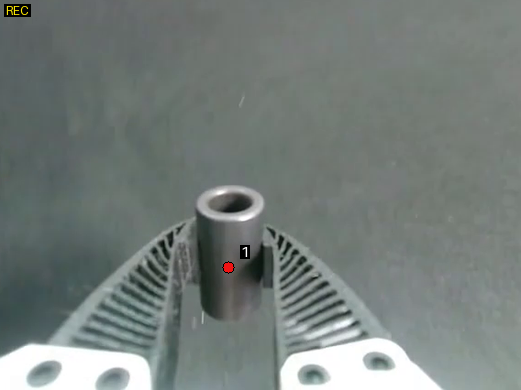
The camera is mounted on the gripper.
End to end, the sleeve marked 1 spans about 42 mm.
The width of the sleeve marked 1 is 18 mm.
